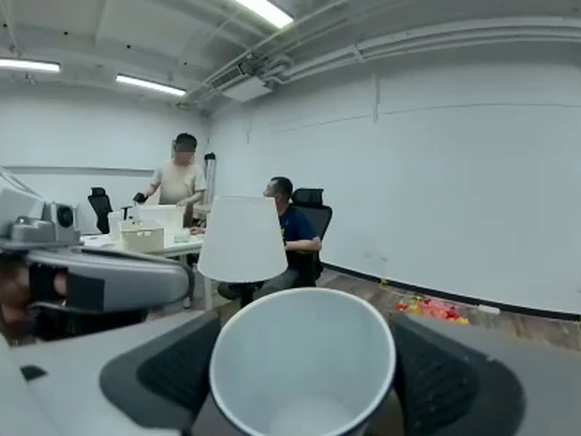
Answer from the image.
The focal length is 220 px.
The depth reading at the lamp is 44.1 cm.
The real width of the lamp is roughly 17.4 cm.
